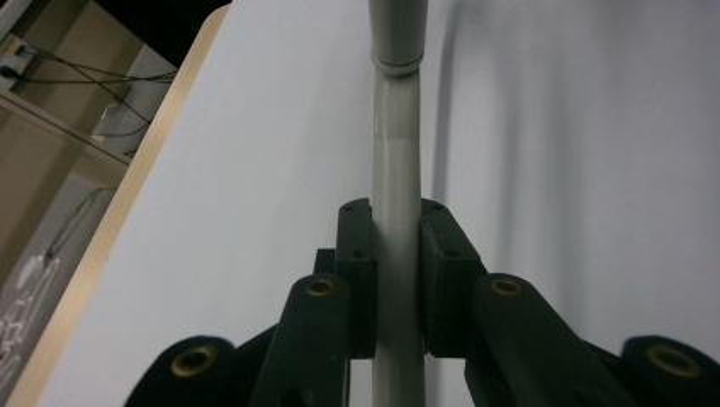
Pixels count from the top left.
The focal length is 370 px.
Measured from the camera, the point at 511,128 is 218 millimetres away.
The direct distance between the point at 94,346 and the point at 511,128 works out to 368 millimetres.
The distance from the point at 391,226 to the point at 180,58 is 1481 millimetres.
